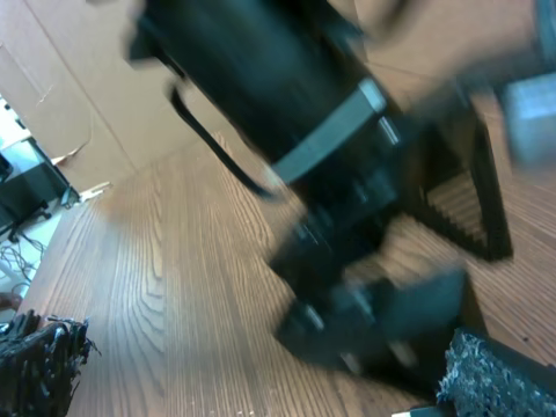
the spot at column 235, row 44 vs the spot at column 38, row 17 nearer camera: spot at column 235, row 44
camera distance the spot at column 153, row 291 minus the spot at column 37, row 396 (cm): 41.6
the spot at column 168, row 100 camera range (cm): 85.6
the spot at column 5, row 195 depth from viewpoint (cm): 314.7
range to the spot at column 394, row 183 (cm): 11.8
